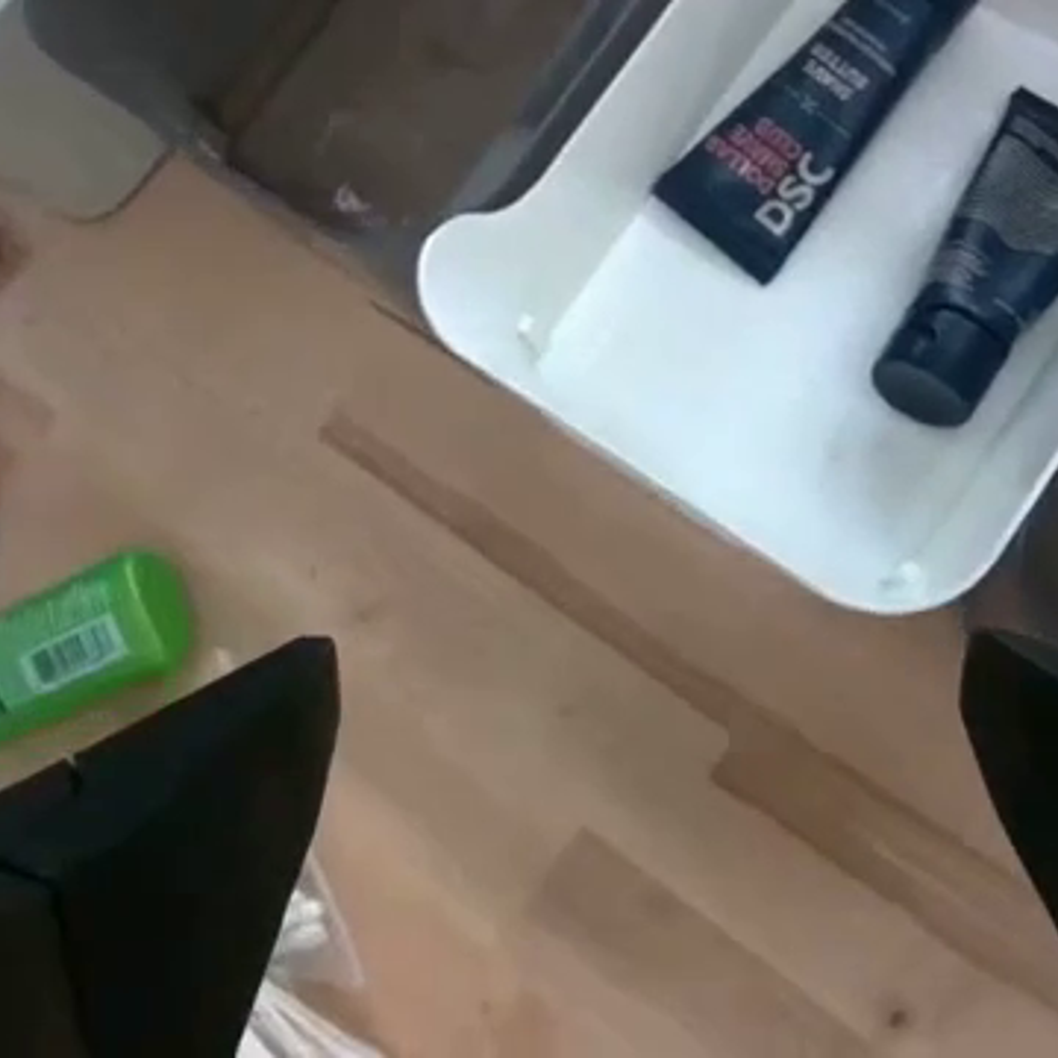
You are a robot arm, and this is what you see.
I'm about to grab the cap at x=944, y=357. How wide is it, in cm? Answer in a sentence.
The cap at x=944, y=357 has a width of 2.7cm.

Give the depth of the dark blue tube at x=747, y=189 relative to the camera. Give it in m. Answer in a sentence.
The dark blue tube at x=747, y=189 lies at roughly 0.279m from the camera.

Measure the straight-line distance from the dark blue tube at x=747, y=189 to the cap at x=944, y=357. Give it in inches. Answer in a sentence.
Taking depth into account, the dark blue tube at x=747, y=189 and the cap at x=944, y=357 are 3.1in apart.

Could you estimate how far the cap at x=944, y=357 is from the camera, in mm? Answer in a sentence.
The z-distance from the camera to the cap at x=944, y=357 is 243mm.

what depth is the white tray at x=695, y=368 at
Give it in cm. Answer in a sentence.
Looking through the camera, the white tray at x=695, y=368 is about 28.1cm away.

